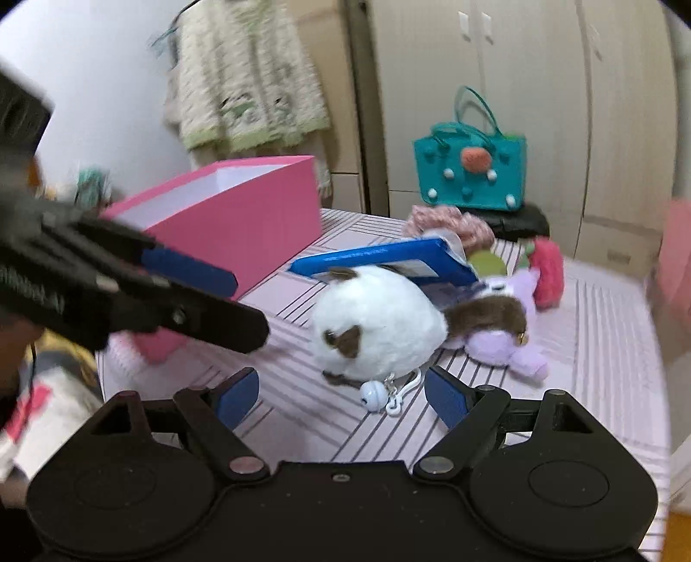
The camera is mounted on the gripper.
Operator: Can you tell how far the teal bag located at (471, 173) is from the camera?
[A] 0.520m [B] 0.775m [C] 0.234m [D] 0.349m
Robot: [B] 0.775m
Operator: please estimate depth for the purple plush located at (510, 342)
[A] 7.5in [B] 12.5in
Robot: [A] 7.5in
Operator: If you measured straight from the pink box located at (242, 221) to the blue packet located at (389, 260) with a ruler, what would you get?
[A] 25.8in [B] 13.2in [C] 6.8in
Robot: [C] 6.8in
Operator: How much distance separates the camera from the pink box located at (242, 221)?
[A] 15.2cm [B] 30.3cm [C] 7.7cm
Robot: [B] 30.3cm
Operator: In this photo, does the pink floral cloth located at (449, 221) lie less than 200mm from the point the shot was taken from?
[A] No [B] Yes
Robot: [A] No
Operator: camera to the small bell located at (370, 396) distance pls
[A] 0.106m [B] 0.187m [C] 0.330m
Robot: [B] 0.187m
